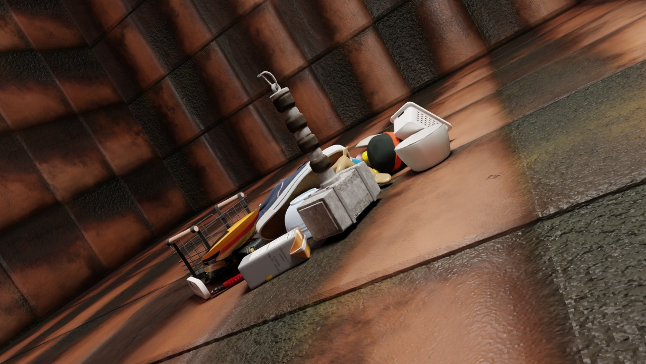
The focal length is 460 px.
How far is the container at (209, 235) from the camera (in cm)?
125.0
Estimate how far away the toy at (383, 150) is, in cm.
111.0
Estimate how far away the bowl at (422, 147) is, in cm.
98.2
